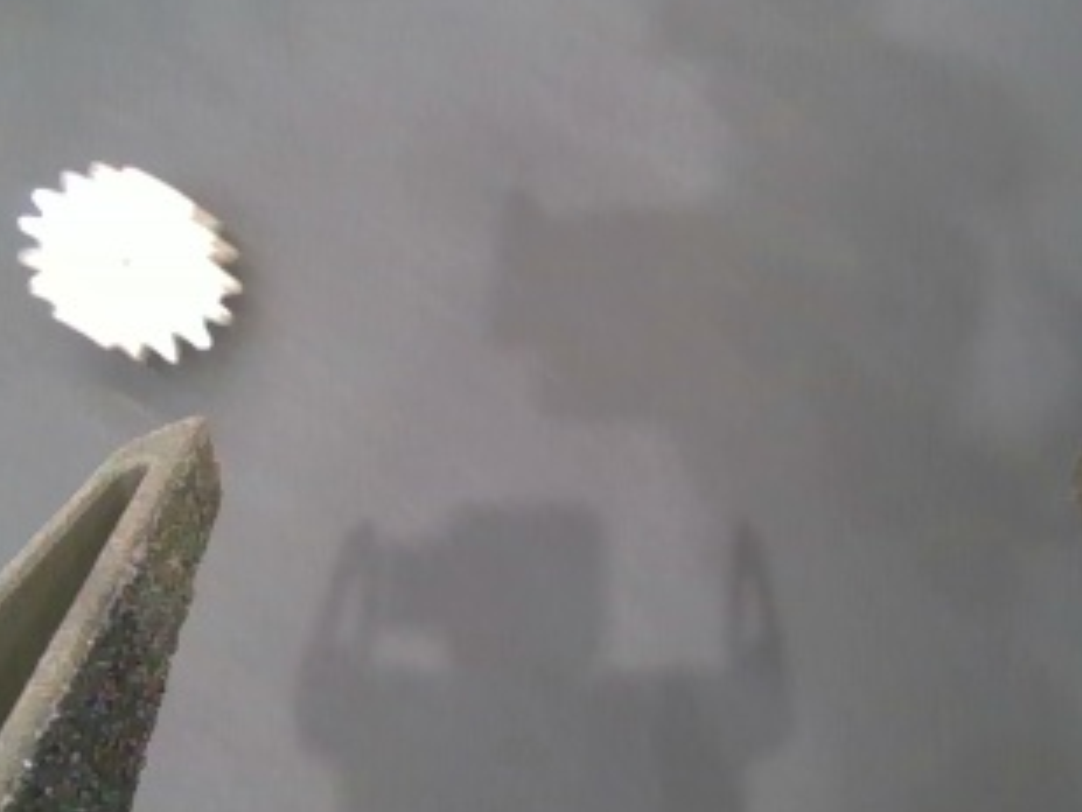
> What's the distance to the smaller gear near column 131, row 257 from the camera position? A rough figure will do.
About 11in from the camera.
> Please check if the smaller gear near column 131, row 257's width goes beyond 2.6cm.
Yep.
